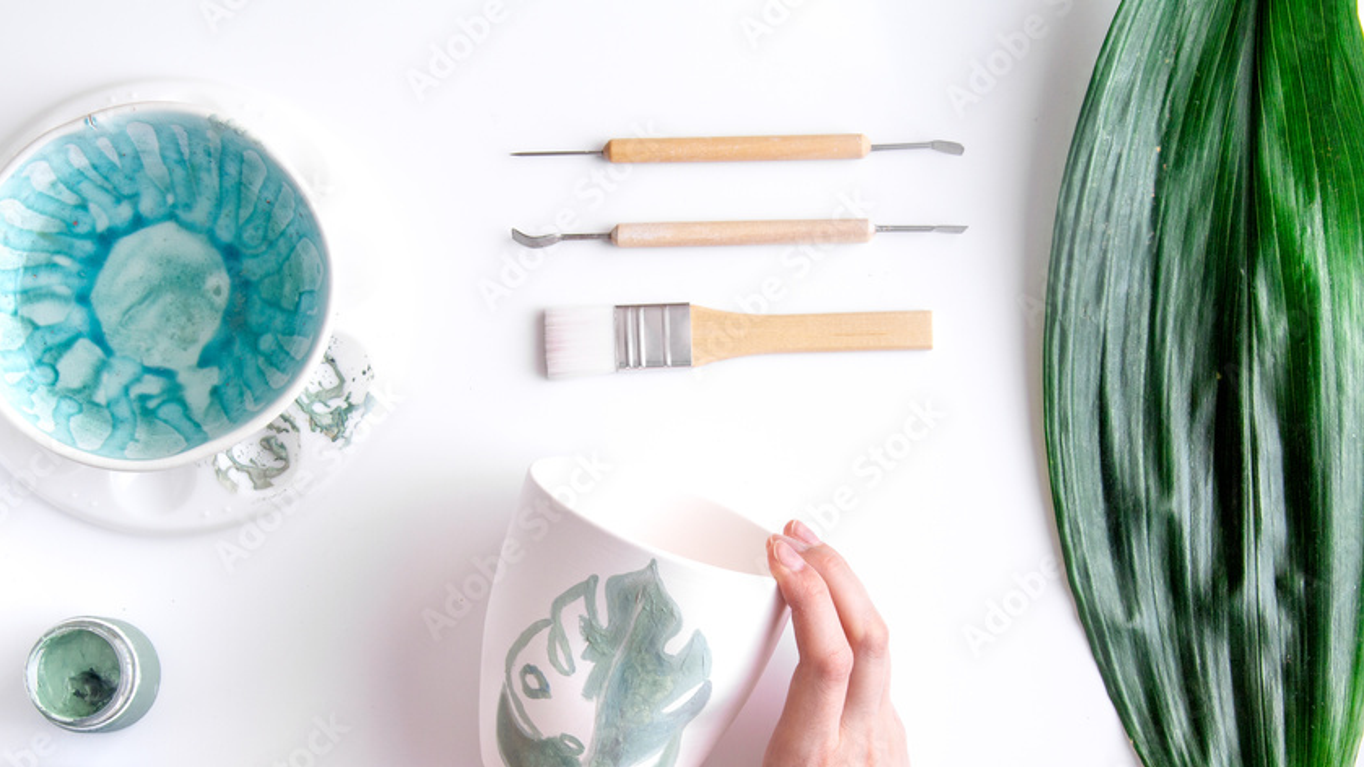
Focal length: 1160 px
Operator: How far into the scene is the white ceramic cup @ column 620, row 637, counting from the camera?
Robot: 32.1 centimeters
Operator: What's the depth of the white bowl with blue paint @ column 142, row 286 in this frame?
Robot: 38.0 centimeters
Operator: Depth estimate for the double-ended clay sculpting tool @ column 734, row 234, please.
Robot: 40.0 centimeters
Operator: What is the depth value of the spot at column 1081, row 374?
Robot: 40.2 centimeters
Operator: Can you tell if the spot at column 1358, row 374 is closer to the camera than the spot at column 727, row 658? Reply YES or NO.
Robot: NO
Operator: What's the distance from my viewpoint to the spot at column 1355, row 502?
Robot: 40.0 centimeters
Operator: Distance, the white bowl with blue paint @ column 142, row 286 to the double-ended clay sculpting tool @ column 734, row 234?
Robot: 19.8 centimeters
